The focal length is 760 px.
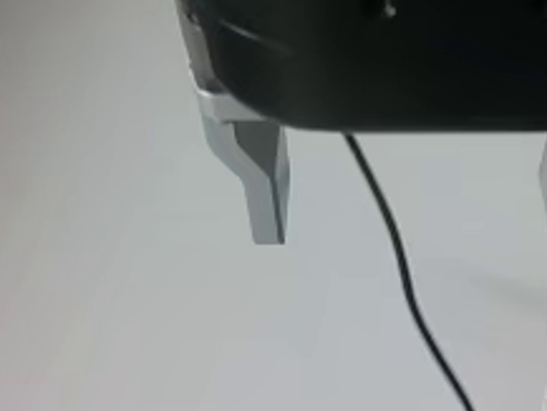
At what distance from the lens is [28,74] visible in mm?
529

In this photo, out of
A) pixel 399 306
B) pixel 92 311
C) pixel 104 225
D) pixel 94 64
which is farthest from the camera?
pixel 94 64

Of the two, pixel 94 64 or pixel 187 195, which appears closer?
pixel 187 195

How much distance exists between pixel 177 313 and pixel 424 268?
0.432ft

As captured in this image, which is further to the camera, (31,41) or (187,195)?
(31,41)

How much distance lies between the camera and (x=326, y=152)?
44.9cm

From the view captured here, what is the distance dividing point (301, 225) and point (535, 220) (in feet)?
0.42

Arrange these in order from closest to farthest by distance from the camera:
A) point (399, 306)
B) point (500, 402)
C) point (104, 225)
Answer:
point (500, 402) → point (399, 306) → point (104, 225)

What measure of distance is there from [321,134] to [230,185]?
0.06 m

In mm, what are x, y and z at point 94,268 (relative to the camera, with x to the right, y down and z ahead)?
(-97, 35, 435)

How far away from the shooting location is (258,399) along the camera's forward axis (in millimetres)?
376

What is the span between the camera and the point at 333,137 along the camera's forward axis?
455 mm

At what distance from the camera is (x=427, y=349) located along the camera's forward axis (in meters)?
0.37

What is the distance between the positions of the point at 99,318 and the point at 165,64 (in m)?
0.18

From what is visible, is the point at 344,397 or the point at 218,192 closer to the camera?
the point at 344,397

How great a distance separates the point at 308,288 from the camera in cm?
40.3

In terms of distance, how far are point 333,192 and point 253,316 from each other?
85 millimetres

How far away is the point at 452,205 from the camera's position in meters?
0.41

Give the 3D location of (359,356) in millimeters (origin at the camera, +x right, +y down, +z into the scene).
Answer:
(42, 75, 377)

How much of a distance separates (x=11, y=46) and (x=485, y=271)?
0.36 m

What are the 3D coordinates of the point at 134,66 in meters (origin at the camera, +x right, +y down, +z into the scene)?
(-0.090, -0.091, 0.515)

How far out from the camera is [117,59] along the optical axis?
0.52 metres

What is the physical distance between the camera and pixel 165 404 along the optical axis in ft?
1.26
